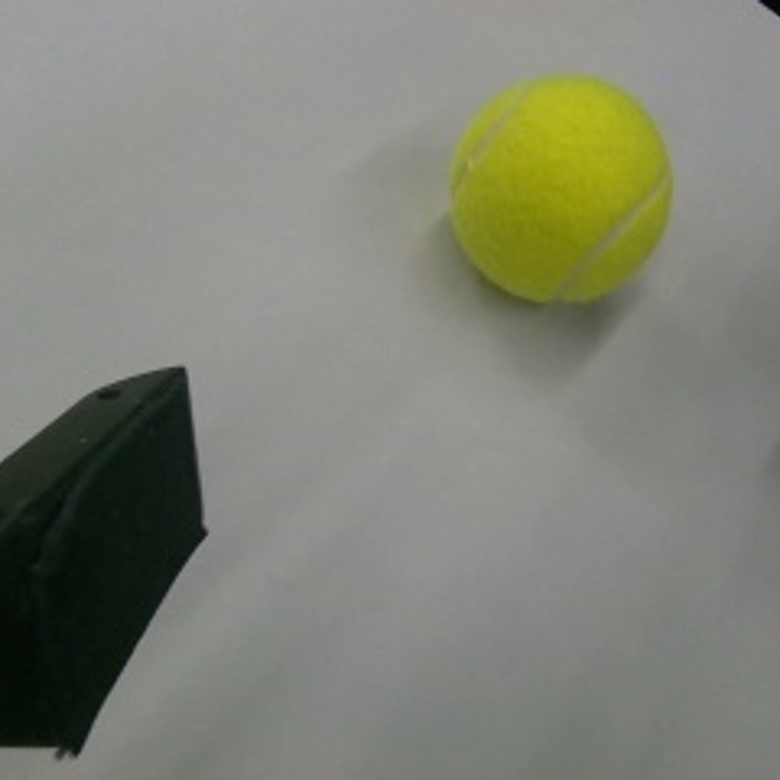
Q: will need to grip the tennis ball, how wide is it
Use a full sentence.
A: The true width of the tennis ball is 0.061 metres.
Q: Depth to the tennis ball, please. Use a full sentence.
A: The camera sees the tennis ball at a depth of 0.185 metres.
